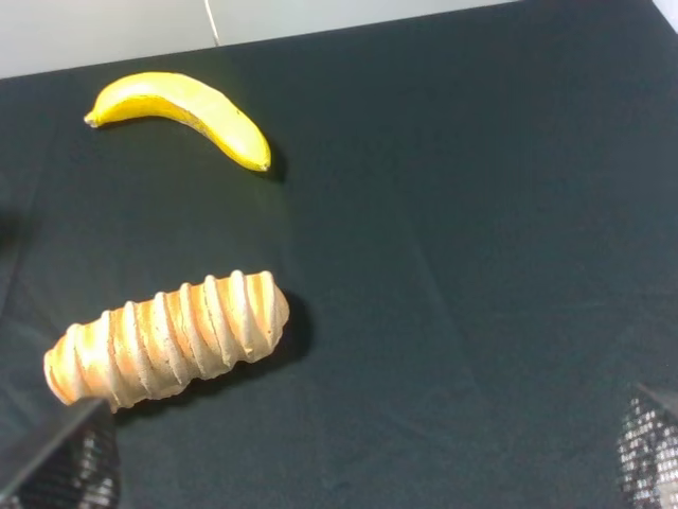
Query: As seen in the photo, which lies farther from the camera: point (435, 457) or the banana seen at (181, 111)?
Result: The banana seen at (181, 111).
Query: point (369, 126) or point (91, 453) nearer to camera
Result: Point (91, 453).
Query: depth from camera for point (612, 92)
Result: 54.2cm.
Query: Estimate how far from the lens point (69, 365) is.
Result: 36.7cm.
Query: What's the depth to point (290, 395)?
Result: 38.4cm.
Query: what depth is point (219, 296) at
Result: 39.0cm.
